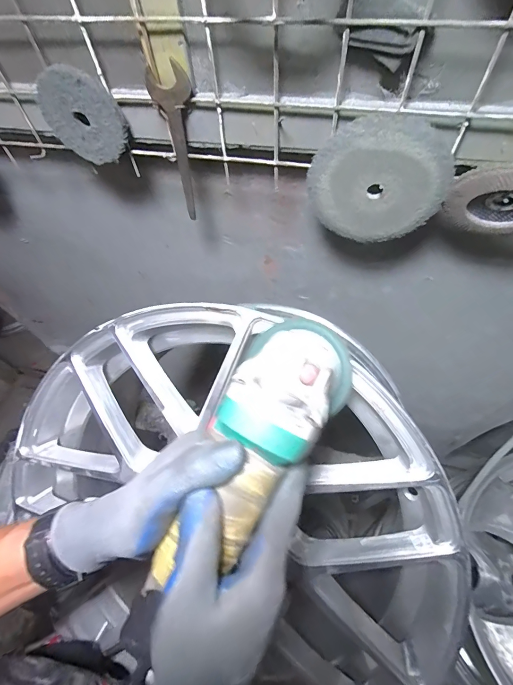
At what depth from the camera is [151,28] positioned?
0.891 ft

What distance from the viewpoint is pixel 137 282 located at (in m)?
0.648

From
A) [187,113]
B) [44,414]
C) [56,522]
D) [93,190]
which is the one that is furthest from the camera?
[93,190]

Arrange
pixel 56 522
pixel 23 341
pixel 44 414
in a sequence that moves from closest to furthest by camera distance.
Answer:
pixel 56 522 < pixel 44 414 < pixel 23 341

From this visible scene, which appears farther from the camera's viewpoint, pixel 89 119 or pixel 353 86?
pixel 89 119

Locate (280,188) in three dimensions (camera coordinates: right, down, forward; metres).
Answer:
(0.030, -0.188, 0.418)

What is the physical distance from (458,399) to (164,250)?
2.197ft

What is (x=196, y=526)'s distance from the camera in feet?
0.665

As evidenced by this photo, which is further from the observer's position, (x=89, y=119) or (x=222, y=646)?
(x=89, y=119)

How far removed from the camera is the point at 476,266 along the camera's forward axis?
0.448 metres

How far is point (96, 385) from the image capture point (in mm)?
406

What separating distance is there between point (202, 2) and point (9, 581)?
0.452 meters

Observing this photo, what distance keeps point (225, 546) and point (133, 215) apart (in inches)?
18.35

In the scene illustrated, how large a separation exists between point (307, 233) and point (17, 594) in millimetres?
469

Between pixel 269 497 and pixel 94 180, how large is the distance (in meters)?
0.463

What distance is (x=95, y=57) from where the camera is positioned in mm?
301

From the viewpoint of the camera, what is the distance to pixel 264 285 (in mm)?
579

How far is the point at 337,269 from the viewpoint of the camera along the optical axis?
0.510m

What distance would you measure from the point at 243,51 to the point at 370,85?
0.361 feet

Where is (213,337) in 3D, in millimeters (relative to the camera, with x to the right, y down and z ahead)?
(-51, -6, 398)

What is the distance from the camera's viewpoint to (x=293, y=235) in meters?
0.474

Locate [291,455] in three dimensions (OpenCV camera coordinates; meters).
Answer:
(0.023, 0.073, 0.221)

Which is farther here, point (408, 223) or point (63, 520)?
point (408, 223)
